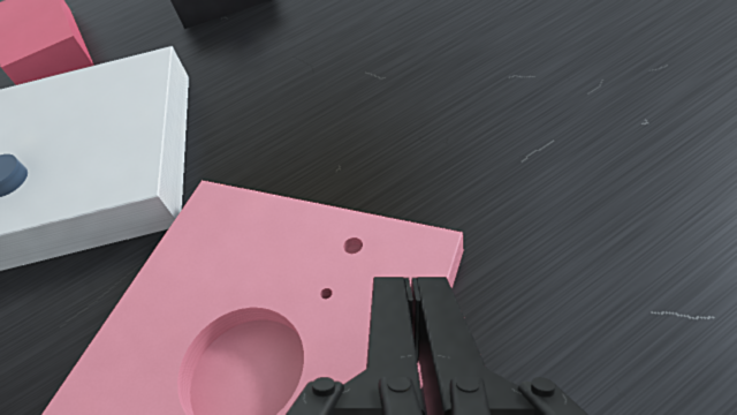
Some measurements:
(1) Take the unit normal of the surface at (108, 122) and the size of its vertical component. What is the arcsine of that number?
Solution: About 90°.
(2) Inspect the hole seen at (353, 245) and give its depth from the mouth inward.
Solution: About 0.5cm.
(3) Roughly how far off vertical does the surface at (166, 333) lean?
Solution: About 90°.
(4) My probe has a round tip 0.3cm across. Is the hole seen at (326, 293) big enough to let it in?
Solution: Yep.
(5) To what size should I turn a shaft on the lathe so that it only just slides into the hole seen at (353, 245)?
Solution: About 0.8cm.
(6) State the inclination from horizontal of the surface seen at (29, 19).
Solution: About 0°.
